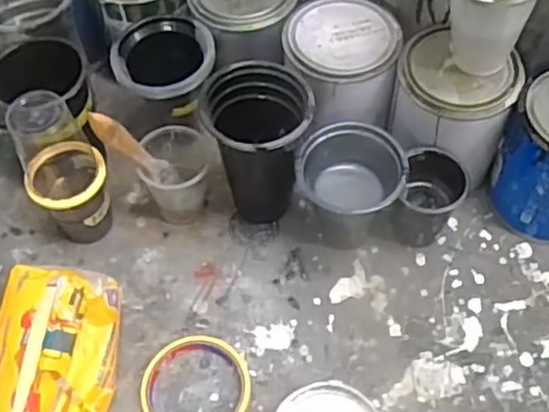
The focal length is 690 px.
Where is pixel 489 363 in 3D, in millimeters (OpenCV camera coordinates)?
(186, 137, 593)

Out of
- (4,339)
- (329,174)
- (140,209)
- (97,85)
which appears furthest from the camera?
(97,85)

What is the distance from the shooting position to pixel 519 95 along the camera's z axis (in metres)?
0.585

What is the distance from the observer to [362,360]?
60.2 cm

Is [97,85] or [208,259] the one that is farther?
[97,85]

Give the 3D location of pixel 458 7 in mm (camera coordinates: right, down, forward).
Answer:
(145, -156, 539)

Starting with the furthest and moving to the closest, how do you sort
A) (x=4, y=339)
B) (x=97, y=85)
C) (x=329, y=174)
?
(x=97, y=85), (x=329, y=174), (x=4, y=339)

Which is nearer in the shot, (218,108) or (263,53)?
(218,108)

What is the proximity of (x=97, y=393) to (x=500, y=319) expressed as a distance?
35.8 cm

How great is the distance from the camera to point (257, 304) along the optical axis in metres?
0.634

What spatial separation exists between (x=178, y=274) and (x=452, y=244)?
263 mm

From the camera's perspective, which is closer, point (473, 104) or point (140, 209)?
point (473, 104)

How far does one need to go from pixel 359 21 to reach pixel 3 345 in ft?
1.373

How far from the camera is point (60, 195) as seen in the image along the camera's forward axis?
2.037 ft

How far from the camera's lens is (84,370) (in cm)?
57.4

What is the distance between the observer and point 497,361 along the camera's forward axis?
1.949 ft

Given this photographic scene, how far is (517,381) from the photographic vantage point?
1.914 ft

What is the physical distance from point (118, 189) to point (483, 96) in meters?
0.364

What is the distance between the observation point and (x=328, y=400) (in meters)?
0.571

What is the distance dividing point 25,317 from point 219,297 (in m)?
0.169

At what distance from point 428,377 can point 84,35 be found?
501 mm

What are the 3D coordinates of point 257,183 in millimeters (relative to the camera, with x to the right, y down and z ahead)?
(-15, -21, 624)

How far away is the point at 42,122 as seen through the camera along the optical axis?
1.778 feet
